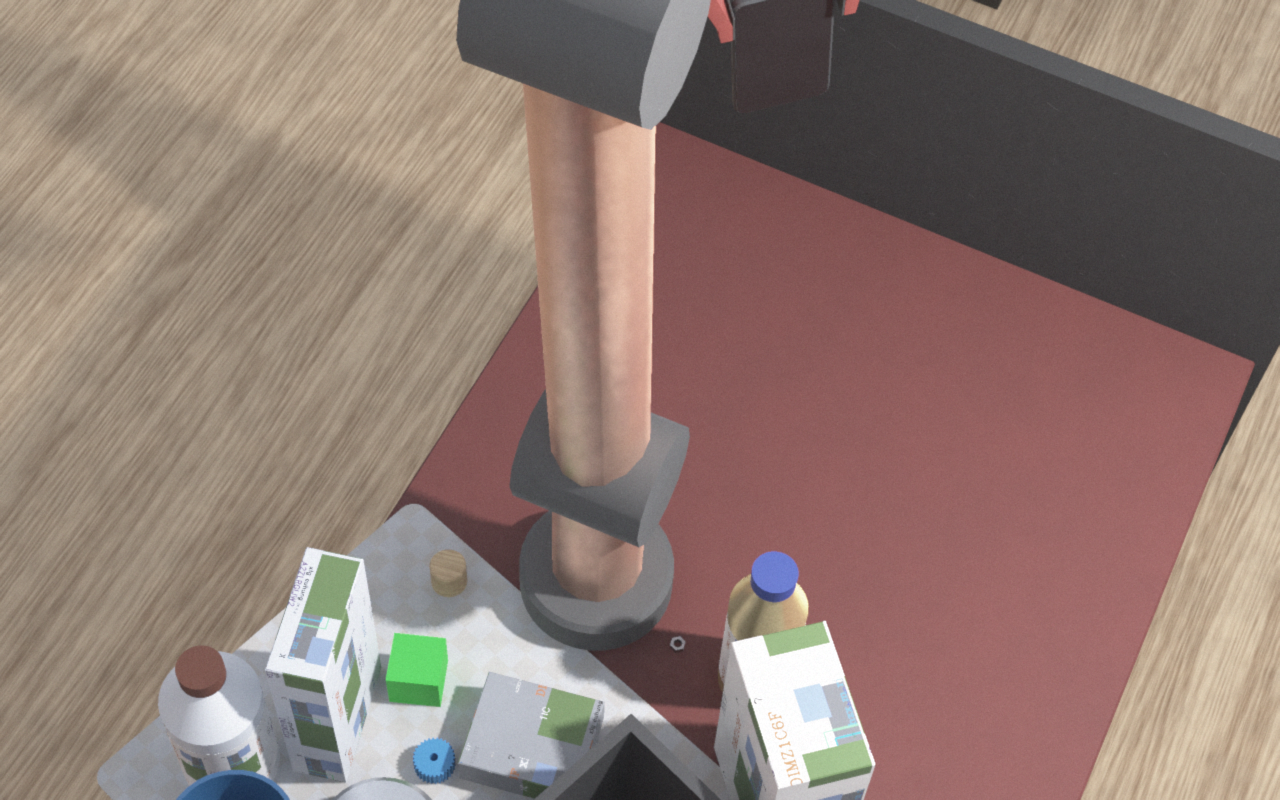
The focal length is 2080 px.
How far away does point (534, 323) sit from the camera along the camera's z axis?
5.312 feet

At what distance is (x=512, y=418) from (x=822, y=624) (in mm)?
367

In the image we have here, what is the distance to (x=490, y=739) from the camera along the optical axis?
140.1 cm

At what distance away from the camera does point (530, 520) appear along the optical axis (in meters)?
1.53

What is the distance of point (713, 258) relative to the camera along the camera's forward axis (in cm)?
165.8

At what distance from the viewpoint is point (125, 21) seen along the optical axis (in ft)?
9.43

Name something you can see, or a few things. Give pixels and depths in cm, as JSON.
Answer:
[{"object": "cylinder", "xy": [448, 573], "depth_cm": 146.9}, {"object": "box", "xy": [325, 664], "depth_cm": 127.8}]

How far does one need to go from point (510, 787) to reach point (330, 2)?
1745 millimetres

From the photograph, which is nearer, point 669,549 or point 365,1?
point 669,549

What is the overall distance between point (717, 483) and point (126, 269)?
4.376ft

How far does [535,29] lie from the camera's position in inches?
35.96

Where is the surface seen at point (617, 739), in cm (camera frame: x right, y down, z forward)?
(-1.4, 21.4, 130.6)

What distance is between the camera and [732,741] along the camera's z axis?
1.36 m

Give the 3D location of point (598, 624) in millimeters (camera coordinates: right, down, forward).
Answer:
(-29, 156, 1442)

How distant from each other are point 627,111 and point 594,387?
0.30m

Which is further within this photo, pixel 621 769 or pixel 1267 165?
pixel 1267 165

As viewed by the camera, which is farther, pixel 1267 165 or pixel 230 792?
pixel 1267 165

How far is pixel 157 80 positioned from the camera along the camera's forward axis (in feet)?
9.25
